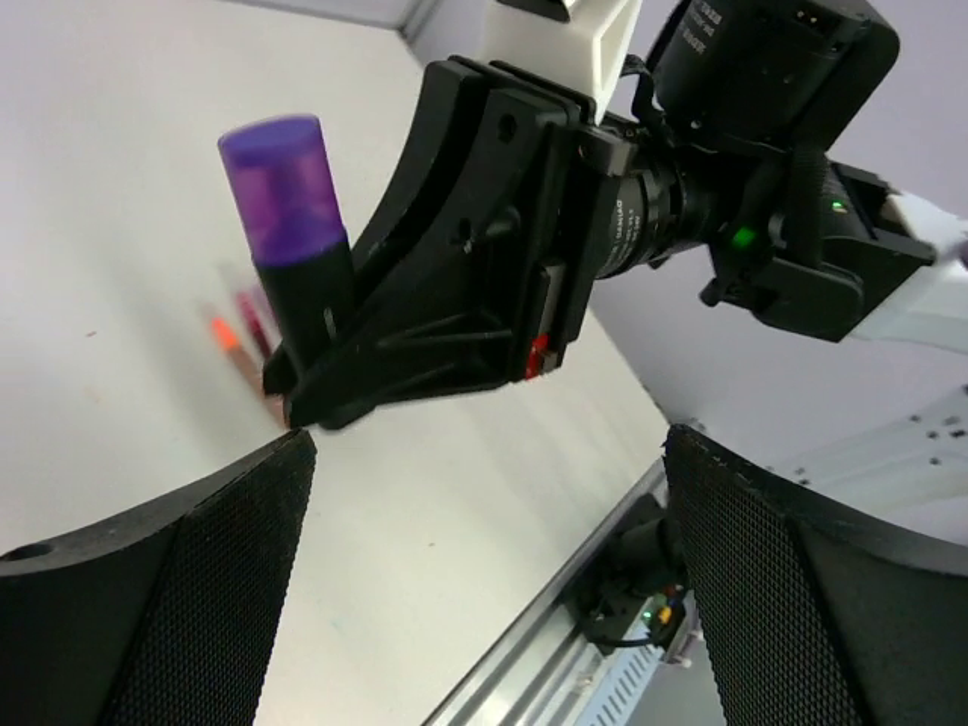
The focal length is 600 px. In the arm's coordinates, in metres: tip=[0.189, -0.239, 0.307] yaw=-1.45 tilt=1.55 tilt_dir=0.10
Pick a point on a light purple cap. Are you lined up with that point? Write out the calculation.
Light purple cap: at (277, 165)
Where the gripper would land, going straight down: (182, 655)
Offset right in the image ≈ -0.068 m (measured in the arm's xy plane; from this camera angle, the point appears right of the landing spot)
Offset up in the image ≈ 0.045 m
Image right, in the arm's axes = (cos(yaw), sin(yaw)) = (cos(-1.45), sin(-1.45)) = (0.121, -0.993)
Image up, in the arm's axes = (-sin(yaw), cos(yaw)) = (0.993, 0.121)
Move = offset right × image right + offset up × image up = -0.068 × (0.121, -0.993) + 0.045 × (0.993, 0.121) = (0.036, 0.073) m
New position = tip + move = (0.189, -0.239) + (0.036, 0.073) = (0.225, -0.166) m
Length of the move = √(0.036² + 0.073²) = 0.081 m
Lined up (within 0.02 m)? 0.081 ≥ 0.02, so no
